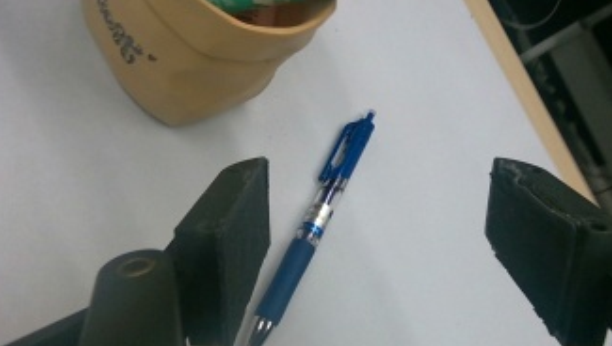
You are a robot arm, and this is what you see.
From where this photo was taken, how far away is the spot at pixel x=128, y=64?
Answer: Roughly 156 mm from the viewpoint.
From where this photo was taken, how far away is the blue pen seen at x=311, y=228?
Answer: Roughly 192 mm from the viewpoint.
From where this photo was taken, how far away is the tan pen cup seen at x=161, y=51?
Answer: Roughly 141 mm from the viewpoint.
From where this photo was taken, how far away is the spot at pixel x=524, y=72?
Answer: Roughly 427 mm from the viewpoint.
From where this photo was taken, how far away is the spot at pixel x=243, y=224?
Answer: Roughly 83 mm from the viewpoint.
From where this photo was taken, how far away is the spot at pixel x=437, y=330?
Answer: Roughly 223 mm from the viewpoint.
